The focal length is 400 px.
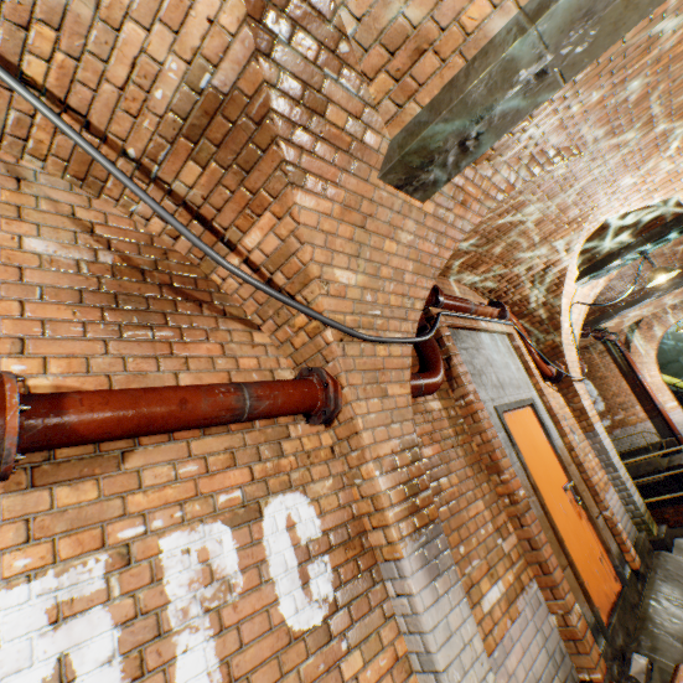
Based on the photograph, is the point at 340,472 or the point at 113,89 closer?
the point at 113,89

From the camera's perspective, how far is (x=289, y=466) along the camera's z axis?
7.67 feet

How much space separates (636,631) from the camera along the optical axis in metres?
4.04

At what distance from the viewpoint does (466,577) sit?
2930 millimetres

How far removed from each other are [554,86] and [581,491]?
4.66 metres

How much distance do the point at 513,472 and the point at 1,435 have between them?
12.5 feet

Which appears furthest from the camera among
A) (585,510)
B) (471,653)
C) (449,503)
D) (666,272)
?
(666,272)

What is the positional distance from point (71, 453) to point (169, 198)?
1413mm

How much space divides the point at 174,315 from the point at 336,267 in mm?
989

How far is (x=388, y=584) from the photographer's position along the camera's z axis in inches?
94.7

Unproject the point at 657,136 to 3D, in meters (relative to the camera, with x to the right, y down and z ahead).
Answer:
(3.27, -2.12, 3.93)

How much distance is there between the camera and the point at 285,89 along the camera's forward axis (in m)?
1.84

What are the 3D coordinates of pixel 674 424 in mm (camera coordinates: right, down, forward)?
(10780, 2654, 12758)

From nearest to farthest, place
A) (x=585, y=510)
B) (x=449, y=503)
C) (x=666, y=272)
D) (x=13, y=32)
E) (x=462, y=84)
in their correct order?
(x=13, y=32)
(x=462, y=84)
(x=449, y=503)
(x=585, y=510)
(x=666, y=272)

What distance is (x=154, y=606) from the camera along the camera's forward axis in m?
1.62

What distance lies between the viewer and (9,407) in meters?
1.35

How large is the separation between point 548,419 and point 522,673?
126 inches

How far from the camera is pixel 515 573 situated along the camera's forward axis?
3.35m

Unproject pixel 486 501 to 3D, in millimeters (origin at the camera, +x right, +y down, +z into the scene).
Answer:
(1290, 1407, 3566)

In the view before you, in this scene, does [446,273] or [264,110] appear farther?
[446,273]

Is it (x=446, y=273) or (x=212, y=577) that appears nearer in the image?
(x=212, y=577)

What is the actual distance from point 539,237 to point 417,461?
12.8 feet

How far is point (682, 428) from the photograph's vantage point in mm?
12752
